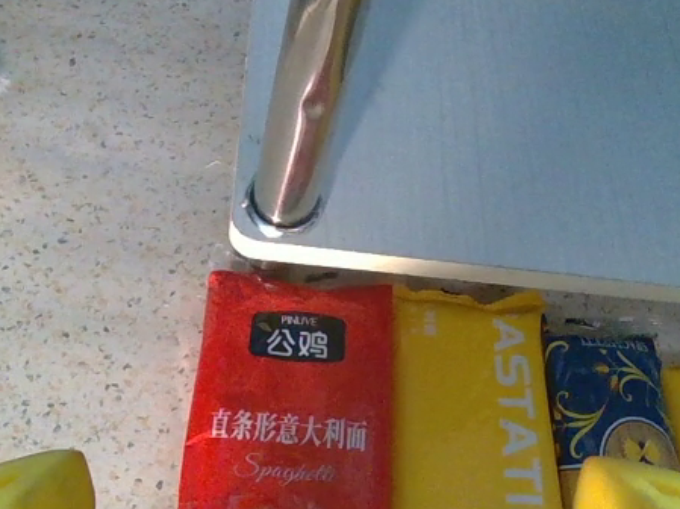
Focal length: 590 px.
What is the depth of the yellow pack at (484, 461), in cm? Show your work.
Real size ≈ 6.9 cm
Endpoints: (394, 461), (555, 461)
Apparent size = 555 - 394 = 161 px
Depth = focal length · real size / apparent size = 590 · 6.9 / 161 = 25.3 cm
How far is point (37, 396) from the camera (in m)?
0.247
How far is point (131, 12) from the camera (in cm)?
34.4
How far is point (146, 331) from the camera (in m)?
0.268
